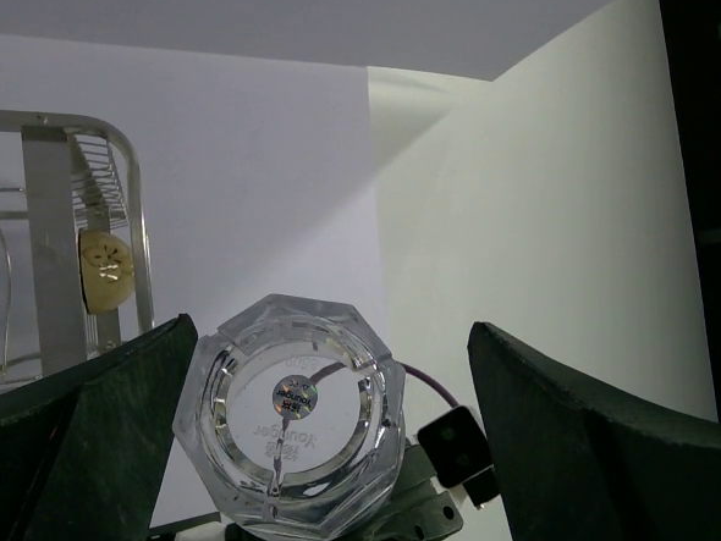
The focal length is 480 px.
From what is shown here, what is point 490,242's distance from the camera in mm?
1228

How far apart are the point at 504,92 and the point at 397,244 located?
54.6 cm

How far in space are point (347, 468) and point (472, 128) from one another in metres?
1.212

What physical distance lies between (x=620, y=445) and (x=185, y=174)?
0.893 meters

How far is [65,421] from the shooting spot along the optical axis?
0.265ft

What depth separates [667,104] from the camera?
1574 millimetres

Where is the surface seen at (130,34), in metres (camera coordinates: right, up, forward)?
(-0.395, 0.405, 0.804)

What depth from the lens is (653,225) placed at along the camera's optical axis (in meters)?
1.487

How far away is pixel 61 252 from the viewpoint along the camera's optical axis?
34.6cm

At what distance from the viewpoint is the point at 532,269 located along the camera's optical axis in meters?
1.275

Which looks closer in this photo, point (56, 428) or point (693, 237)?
point (56, 428)

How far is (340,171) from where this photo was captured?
3.253ft

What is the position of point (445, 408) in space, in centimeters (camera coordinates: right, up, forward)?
(19.6, -31.9, 110.8)

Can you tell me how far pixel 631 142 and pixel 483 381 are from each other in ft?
5.323

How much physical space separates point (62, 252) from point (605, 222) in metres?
1.416

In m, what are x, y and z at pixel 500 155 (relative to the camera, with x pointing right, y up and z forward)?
(0.368, 0.303, 1.266)

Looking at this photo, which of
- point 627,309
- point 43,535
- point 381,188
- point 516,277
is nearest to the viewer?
point 43,535

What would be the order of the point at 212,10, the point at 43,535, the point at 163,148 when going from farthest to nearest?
the point at 163,148
the point at 212,10
the point at 43,535

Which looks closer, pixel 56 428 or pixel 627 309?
pixel 56 428

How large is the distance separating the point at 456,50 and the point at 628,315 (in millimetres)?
928

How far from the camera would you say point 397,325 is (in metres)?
1.089

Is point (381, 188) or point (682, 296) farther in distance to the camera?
point (682, 296)

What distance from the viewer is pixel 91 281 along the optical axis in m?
0.567
